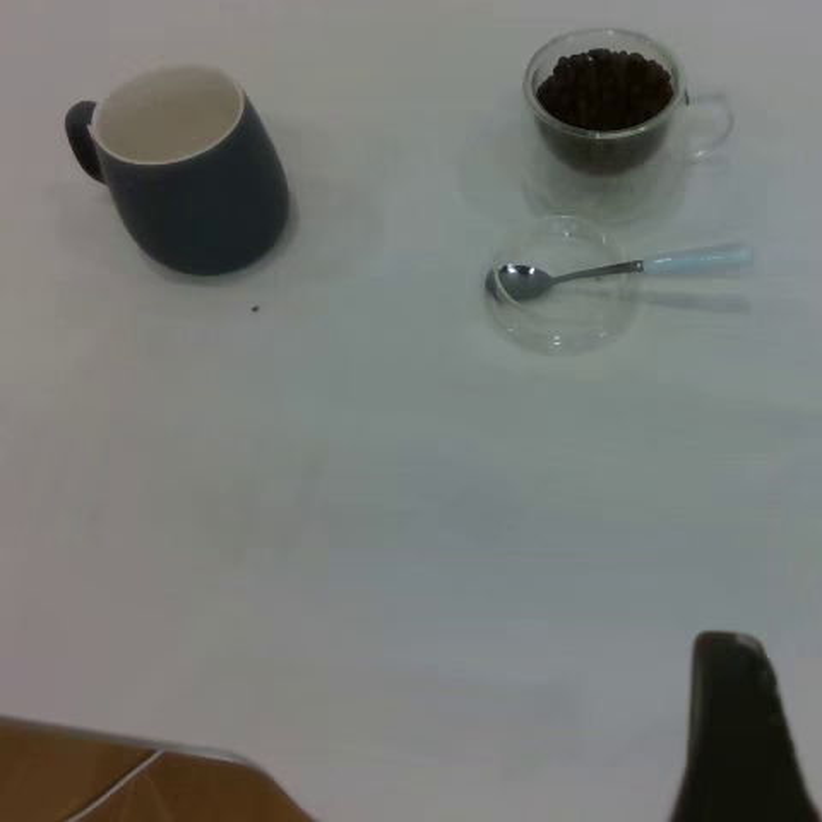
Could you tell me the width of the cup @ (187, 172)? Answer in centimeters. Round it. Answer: 9cm
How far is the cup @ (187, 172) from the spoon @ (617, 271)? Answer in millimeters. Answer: 237mm
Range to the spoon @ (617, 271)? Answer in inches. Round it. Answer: 24in
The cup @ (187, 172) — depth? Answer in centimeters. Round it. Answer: 53cm
